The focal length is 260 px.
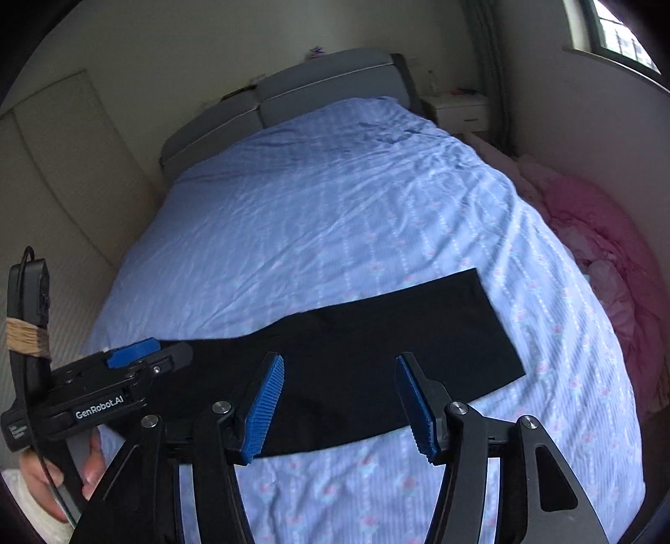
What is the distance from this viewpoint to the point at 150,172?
5.687 ft

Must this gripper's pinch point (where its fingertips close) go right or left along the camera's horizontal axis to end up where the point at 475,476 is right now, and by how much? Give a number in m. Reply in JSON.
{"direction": "right", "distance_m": 0.033}

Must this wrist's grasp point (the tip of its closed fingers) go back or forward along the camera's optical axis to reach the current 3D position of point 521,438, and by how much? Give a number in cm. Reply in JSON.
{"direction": "back", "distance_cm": 7.5}

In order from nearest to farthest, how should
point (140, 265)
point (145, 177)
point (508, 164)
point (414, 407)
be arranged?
point (414, 407) → point (140, 265) → point (508, 164) → point (145, 177)

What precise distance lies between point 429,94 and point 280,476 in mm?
2054

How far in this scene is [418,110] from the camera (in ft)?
4.079

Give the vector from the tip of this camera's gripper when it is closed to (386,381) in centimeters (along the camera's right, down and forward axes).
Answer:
(6.4, 8.8, 19.5)

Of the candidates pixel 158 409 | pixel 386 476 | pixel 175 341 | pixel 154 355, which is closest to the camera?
pixel 154 355

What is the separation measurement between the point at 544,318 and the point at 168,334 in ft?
2.494

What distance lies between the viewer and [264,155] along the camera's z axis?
3.430ft

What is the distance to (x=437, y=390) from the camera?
0.083 meters

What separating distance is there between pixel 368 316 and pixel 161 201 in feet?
8.205

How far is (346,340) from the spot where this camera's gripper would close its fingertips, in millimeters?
256

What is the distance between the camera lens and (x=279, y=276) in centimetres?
51.5

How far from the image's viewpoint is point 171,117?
54.91 inches

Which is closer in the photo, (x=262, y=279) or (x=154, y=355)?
(x=154, y=355)

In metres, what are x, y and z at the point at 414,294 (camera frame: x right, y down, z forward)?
(0.121, 0.010, 0.390)

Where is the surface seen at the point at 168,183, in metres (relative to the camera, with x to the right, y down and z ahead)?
(-1.283, -0.801, 1.548)

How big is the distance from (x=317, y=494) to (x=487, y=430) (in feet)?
0.991

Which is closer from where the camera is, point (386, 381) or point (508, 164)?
point (386, 381)

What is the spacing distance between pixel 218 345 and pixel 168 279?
40.8cm

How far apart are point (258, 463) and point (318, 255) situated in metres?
0.392

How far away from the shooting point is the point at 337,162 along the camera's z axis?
30.65 inches

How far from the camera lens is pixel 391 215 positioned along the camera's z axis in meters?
0.522

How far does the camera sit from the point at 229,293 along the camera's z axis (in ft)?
1.768

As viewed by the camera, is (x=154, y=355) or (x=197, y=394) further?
(x=197, y=394)

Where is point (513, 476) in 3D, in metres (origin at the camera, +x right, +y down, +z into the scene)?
(0.054, 0.057, 0.048)
